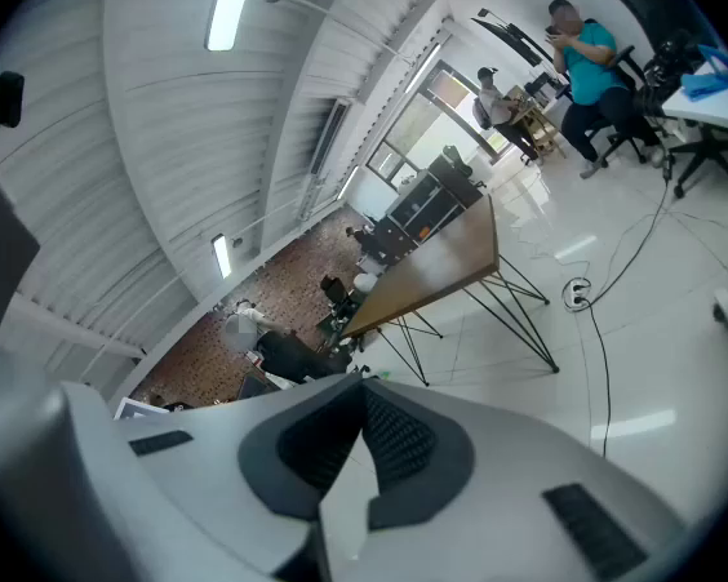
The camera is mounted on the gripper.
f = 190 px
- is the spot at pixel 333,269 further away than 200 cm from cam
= yes
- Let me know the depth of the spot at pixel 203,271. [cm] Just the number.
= 254.1
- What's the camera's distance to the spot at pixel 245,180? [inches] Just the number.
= 78.9
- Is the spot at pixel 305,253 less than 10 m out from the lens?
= yes
